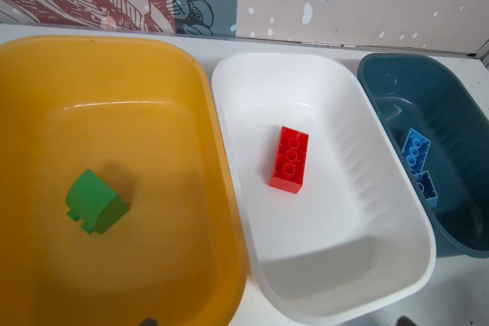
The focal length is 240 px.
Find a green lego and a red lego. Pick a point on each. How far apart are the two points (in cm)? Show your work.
Green lego: pixel (96, 203), depth: about 18.4 cm
Red lego: pixel (291, 151), depth: about 25.9 cm
Offset in the image plane: about 16.2 cm
Depth offset = 25.9 - 18.4 = 7.5 cm
Straight-line distance = sqrt(offset in the image plane^2 + depth offset^2) = sqrt(16.2^2 + 7.5^2) = 17.9 cm
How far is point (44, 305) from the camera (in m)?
0.17
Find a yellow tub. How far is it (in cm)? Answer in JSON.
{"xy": [43, 291], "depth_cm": 17.8}
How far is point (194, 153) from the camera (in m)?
0.25
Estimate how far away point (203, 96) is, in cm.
21.4
